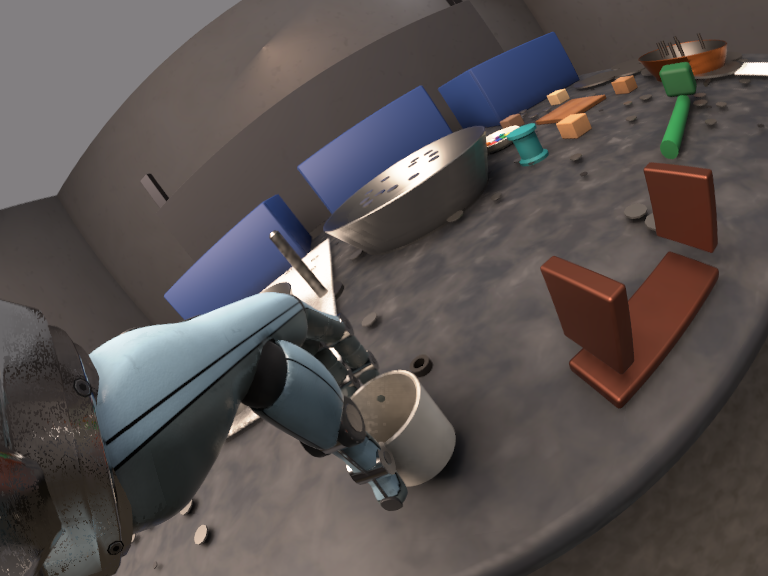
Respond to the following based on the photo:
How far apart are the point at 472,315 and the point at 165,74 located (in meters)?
2.506

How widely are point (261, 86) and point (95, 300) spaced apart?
1.889m

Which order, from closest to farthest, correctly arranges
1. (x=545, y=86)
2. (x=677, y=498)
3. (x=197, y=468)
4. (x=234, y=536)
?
(x=197, y=468) → (x=234, y=536) → (x=677, y=498) → (x=545, y=86)

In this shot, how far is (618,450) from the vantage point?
0.411 feet

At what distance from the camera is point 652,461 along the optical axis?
0.109 meters

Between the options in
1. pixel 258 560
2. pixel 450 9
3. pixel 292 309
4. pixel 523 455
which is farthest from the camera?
pixel 450 9

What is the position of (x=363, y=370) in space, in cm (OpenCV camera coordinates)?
(-1.4, 5.6, 21.4)

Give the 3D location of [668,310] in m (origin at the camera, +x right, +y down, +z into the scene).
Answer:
(0.185, 0.015, 0.151)

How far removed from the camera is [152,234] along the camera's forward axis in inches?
74.86

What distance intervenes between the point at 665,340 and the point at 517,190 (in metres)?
0.365

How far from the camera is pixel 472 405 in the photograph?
0.217m

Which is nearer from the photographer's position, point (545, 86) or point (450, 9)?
point (545, 86)

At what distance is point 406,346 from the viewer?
32.3 cm

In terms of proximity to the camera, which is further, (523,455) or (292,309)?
(523,455)

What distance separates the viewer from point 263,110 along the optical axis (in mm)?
1778

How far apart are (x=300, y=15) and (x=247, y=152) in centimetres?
130.6

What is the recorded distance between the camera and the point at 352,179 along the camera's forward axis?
2.988ft

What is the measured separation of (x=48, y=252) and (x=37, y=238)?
0.471 feet

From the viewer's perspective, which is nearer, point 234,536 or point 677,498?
point 234,536

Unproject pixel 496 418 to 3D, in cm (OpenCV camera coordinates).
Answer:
(7.6, 8.8, 19.6)

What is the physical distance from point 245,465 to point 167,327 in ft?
1.081

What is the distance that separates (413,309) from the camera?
37.2 cm

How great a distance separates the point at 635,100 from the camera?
44.8cm
